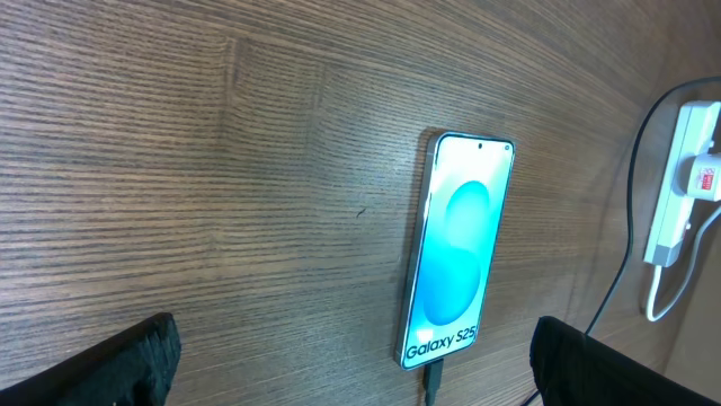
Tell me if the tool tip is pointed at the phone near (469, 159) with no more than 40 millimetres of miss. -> no
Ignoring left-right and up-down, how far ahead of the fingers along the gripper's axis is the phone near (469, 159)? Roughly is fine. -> 13 centimetres
